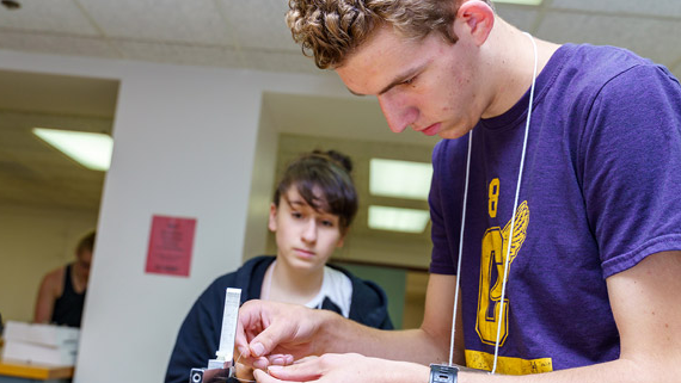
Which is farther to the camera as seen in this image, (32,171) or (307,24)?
(32,171)

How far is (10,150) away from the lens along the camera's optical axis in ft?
21.8

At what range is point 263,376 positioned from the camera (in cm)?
85

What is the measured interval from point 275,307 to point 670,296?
675 millimetres

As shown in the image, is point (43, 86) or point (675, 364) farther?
point (43, 86)

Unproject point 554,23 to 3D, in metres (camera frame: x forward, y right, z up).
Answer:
(3.05, 0.97, 0.77)

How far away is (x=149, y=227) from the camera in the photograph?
3619mm

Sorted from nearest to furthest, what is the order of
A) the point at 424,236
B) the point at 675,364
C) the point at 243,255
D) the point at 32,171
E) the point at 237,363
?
1. the point at 675,364
2. the point at 237,363
3. the point at 243,255
4. the point at 32,171
5. the point at 424,236

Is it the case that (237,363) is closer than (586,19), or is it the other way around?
(237,363)

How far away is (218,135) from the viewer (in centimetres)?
373

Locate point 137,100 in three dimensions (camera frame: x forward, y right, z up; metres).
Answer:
(3.77, -1.18, 0.53)

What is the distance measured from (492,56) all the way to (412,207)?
21.3 ft

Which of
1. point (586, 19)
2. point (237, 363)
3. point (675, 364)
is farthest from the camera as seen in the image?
point (586, 19)

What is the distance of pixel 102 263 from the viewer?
11.8 feet

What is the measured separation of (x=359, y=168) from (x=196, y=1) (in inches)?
129

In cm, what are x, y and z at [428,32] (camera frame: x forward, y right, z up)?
(92, 12, 22)

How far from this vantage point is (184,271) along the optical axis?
3.57 meters

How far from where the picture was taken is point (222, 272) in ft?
11.7

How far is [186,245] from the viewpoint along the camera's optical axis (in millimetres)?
3599

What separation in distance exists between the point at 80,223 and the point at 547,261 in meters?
10.3

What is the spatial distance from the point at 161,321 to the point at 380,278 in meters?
6.52

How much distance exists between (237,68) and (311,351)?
2.79m

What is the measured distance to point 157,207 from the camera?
3.64m
